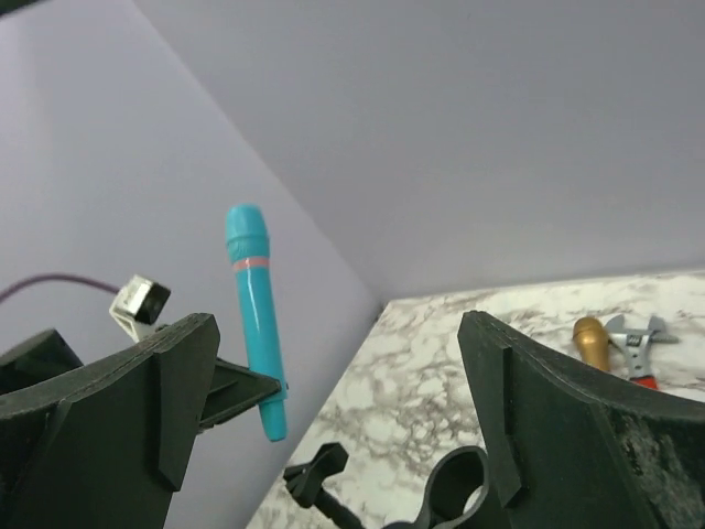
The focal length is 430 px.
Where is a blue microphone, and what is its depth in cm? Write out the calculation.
Position in the image: (246, 228)
Edge pixels: (242, 205), (272, 441)
Size in pixels = sqrt((272 - 242)^2 + (441 - 205)^2) = 238 px
Actual size: about 23.2 cm
Depth = focal length * actual size / size in pixels = 430 * 23.2 / 238 = 41.9 cm
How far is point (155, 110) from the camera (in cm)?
87.1
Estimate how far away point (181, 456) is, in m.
0.12
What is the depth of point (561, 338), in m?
0.71
